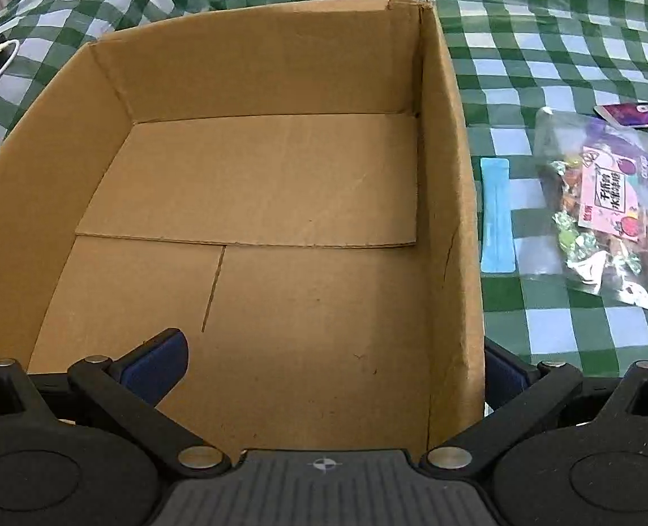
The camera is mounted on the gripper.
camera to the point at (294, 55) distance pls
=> Along the camera's viewing axis, the point at (294, 55) is 0.276 meters out.
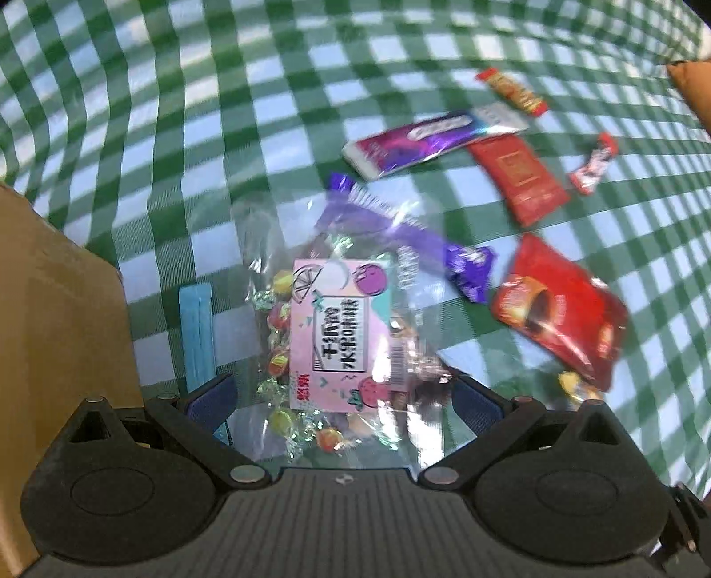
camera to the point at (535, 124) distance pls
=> Along the camera's viewing axis, the point at (535, 124) is 0.232 meters out.
